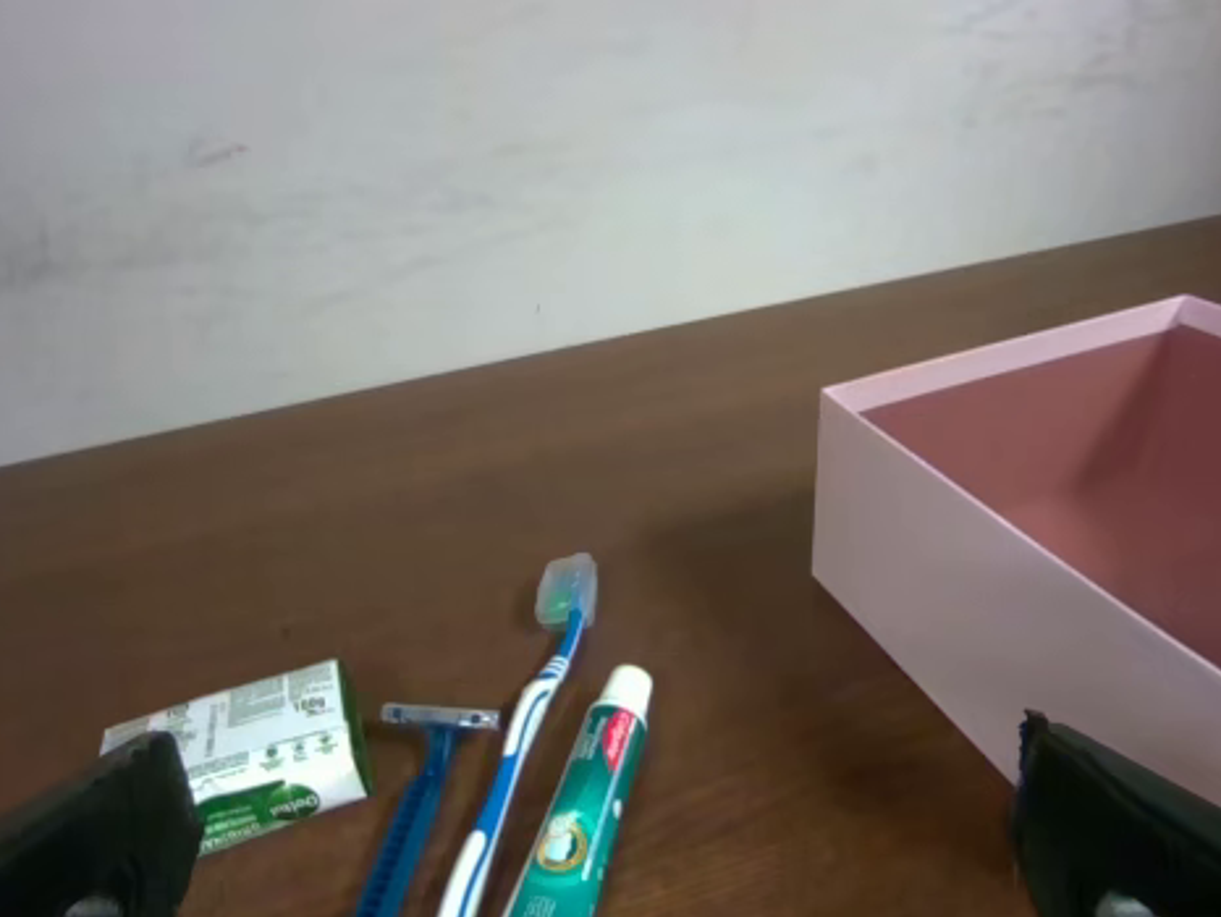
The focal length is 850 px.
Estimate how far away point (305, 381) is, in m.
0.59
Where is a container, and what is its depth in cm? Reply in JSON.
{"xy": [1135, 509], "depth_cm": 39.8}
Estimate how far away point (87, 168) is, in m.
0.49
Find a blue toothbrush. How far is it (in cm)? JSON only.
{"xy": [569, 575], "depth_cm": 37.9}
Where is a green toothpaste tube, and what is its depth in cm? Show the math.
Pixel: (551, 905)
Endpoints: (554, 799), (617, 825)
Apparent size = √((617 − 554)² + (825 − 799)²) = 68 px
True size ≈ 2.1 cm
Depth = focal length × true size ÷ apparent size = 850 × 2.1 ÷ 68 = 26.2 cm
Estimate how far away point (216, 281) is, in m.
0.55
